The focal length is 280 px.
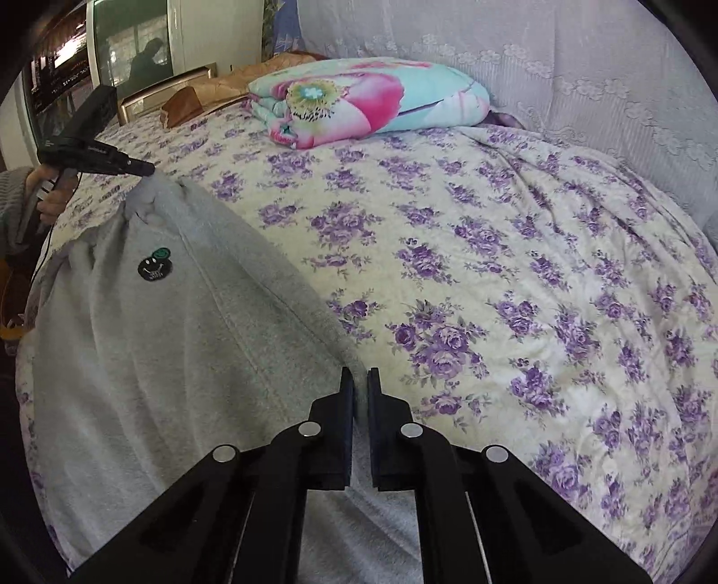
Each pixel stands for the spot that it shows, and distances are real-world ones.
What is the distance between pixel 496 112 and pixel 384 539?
27.43 inches

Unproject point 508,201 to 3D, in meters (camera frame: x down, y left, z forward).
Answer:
(-0.152, -0.213, 0.339)

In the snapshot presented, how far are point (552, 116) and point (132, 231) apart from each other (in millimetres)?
679

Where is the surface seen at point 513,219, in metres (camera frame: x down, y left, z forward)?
(-0.118, -0.206, 0.322)

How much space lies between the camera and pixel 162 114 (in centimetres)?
57.2

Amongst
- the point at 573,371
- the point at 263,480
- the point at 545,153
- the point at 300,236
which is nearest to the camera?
the point at 263,480

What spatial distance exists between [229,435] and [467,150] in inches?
20.05

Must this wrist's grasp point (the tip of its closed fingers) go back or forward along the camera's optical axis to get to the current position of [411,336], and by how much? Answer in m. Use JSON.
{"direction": "forward", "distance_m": 0.082}

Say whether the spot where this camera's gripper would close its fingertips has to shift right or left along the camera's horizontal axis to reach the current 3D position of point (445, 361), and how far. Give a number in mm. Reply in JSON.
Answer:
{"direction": "right", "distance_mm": 63}

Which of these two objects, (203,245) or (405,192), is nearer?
(203,245)

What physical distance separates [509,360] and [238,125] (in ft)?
2.047

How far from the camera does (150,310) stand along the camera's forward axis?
0.601 ft

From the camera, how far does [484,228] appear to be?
0.304 meters

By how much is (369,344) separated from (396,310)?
0.039 metres

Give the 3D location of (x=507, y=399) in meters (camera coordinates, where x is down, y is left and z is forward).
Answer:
(0.072, -0.113, 0.184)

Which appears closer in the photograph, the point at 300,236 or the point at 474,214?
the point at 300,236

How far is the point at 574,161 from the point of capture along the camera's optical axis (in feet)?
0.933

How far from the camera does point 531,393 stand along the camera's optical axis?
0.188 m

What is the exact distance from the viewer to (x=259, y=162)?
1.103 feet

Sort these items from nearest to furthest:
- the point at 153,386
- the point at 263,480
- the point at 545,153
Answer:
the point at 263,480 → the point at 153,386 → the point at 545,153

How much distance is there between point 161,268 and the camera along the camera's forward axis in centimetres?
20.7

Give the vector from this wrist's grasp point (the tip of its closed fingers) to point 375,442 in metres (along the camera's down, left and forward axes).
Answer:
(0.003, -0.003, -0.055)

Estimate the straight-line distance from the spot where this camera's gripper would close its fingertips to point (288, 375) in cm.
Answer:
7.1

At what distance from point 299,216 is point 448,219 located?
172mm

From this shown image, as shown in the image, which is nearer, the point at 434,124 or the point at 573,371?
the point at 573,371

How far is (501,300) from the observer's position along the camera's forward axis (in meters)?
0.239

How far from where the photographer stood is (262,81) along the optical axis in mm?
456
